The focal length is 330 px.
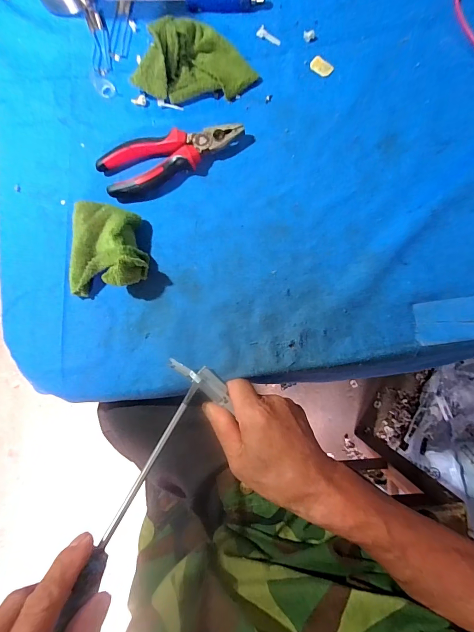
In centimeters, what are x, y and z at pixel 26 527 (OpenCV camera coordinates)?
(-61.1, 61.4, 96.0)

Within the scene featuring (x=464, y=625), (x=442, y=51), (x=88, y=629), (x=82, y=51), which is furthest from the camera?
(x=82, y=51)

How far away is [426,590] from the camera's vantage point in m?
0.262

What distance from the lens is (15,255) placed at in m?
0.370

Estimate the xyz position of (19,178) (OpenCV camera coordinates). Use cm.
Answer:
(-25.1, -15.9, 38.2)

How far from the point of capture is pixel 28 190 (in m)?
0.380

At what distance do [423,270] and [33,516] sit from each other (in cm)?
119.4

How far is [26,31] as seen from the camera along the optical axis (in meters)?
0.411

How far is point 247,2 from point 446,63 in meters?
0.231

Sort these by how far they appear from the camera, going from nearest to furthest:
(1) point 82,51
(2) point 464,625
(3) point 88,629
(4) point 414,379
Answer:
(3) point 88,629 < (2) point 464,625 < (1) point 82,51 < (4) point 414,379

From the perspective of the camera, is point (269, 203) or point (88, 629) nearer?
point (88, 629)

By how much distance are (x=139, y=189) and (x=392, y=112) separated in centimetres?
28.6

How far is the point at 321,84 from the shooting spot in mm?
367

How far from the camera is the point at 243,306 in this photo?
0.345 meters

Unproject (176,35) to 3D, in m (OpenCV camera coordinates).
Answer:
(-0.064, -0.300, 0.354)

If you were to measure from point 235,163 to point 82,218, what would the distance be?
17.2 cm

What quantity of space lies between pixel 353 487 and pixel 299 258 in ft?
0.722

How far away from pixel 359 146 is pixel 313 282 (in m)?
0.158

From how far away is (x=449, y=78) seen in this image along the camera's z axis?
356 mm

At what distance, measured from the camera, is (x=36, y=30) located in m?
0.410

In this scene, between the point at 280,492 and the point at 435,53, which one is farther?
the point at 435,53

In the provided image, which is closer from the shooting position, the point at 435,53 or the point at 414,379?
the point at 435,53

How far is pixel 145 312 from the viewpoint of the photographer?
1.153ft
